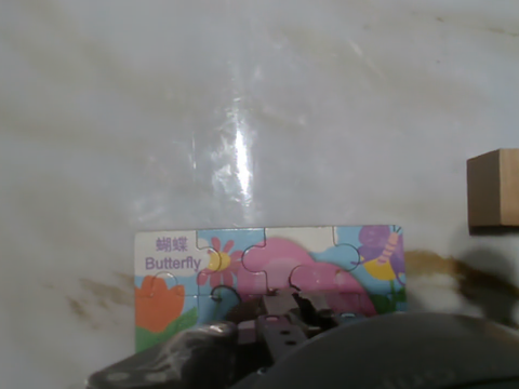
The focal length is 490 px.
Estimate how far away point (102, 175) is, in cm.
22.9
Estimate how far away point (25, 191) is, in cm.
23.1
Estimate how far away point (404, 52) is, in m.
0.225
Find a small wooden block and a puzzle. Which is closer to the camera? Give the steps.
Small wooden block: pixel (507, 172), depth ≈ 19.0 cm
Puzzle: pixel (204, 269), depth ≈ 22.2 cm
Comparison: 19.0 < 22.2
Answer: small wooden block
